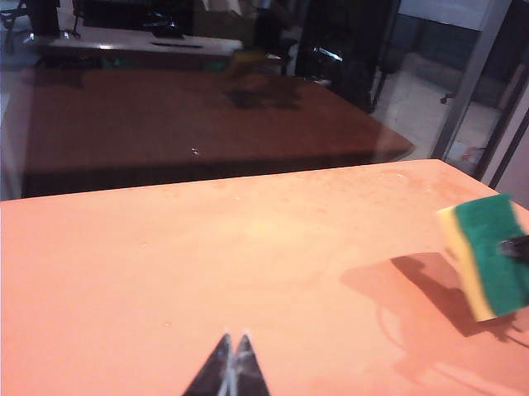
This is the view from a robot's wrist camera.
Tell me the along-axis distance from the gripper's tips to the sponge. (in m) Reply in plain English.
Moving straight along its axis, the tool tip reaches the level of the sponge after 0.190 meters.
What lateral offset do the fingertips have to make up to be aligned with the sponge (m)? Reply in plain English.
The left/right gap between the gripper fingers and the sponge measures 0.188 meters to the right.
